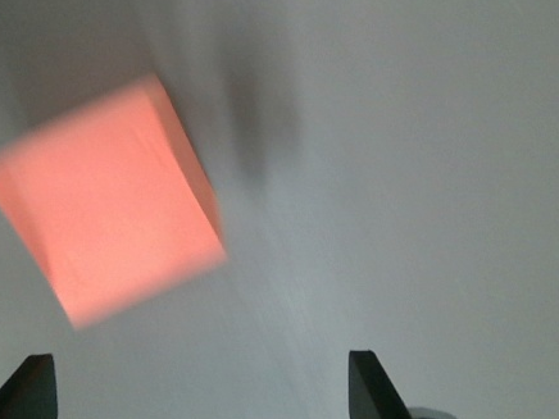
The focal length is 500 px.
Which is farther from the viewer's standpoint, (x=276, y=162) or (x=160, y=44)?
(x=276, y=162)

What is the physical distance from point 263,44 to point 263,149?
4.8 cm

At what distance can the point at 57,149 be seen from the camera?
15.9 centimetres

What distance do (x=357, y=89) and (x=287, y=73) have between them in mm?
34

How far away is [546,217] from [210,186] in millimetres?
183

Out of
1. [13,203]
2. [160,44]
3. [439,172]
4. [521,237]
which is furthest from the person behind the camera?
[521,237]

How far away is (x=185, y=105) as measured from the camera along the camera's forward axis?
0.723 ft

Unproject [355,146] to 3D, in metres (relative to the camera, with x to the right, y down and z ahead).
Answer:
(0.036, -0.031, 0.243)

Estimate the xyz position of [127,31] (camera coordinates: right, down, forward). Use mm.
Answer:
(-66, -77, 205)

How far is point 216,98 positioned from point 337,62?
0.191 feet

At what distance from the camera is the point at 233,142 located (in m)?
0.231

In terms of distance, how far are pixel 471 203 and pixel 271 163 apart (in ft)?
0.362

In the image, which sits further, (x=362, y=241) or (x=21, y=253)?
(x=362, y=241)

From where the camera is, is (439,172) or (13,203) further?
(439,172)

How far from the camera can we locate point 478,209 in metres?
0.272

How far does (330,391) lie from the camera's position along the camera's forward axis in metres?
0.294

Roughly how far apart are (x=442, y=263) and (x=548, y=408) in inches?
5.12

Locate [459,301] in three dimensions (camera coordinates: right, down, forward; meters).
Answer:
(0.100, 0.051, 0.289)

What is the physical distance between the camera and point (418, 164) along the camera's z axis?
0.831 ft

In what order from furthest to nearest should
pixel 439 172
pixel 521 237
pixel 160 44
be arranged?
pixel 521 237 → pixel 439 172 → pixel 160 44

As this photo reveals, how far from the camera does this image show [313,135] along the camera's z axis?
0.237m

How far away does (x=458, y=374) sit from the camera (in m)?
0.306

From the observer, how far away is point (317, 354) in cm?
28.4
